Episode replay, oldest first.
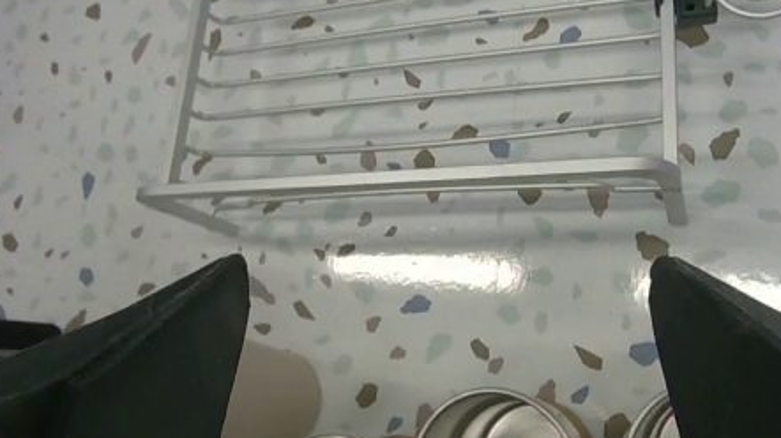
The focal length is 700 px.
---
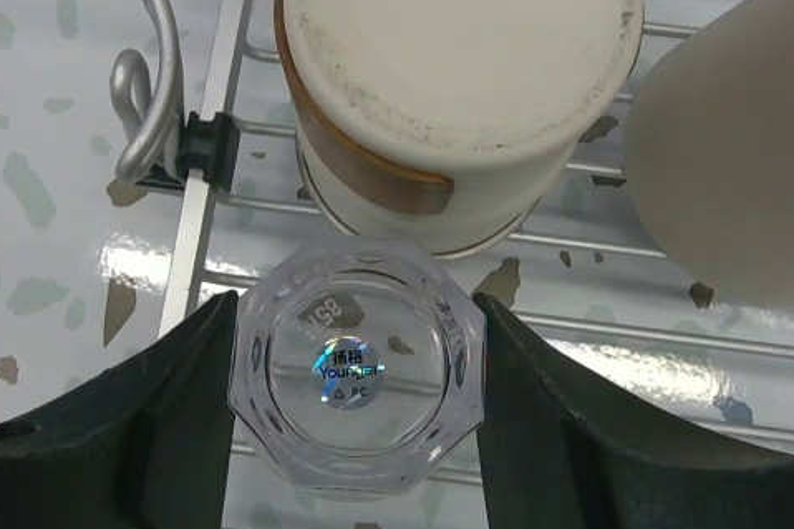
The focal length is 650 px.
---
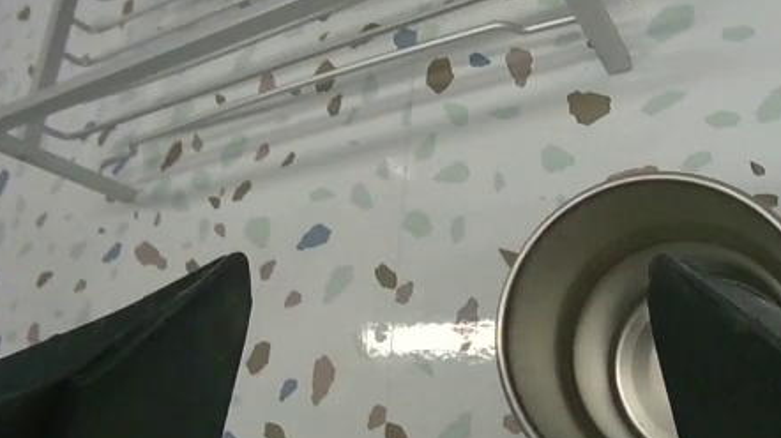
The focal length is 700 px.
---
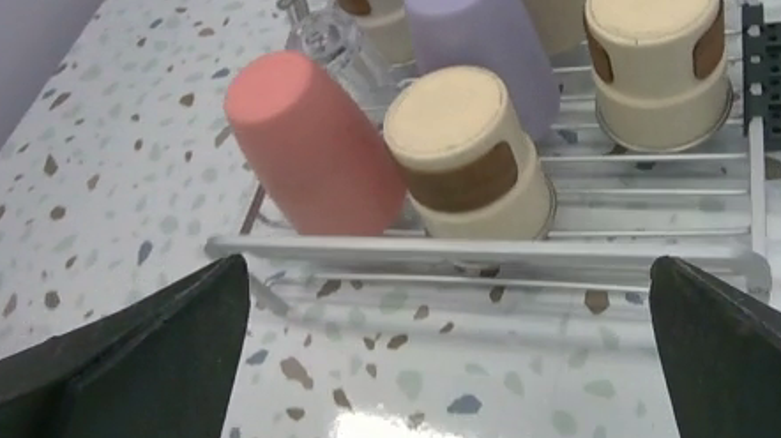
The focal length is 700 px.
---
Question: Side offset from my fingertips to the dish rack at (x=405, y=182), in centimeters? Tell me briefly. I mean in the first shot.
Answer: Best guess: 2.2 centimetres to the left.

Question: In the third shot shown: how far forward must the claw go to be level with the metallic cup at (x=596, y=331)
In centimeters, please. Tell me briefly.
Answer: 2.6 centimetres from the fingertips.

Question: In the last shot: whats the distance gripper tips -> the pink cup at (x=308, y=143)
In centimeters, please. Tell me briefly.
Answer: approx 22.5 centimetres

